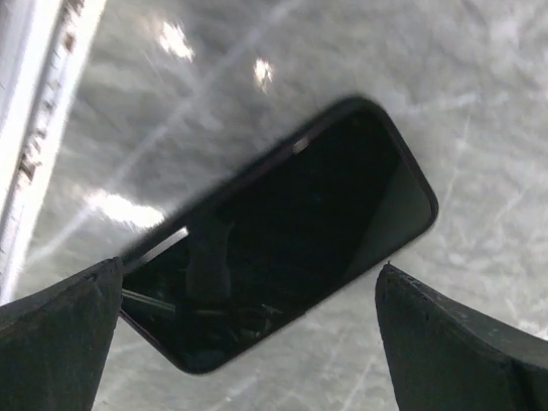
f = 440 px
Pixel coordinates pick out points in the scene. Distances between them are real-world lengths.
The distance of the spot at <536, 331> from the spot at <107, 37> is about 269 mm.
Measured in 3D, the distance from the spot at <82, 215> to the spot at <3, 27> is 82 mm.
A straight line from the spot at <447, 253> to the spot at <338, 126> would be 93 mm long.
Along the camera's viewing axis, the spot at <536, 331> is 249 mm out.
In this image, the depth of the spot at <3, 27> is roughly 173 mm.
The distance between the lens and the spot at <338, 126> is 186 mm.
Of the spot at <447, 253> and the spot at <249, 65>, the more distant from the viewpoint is the spot at <447, 253>.
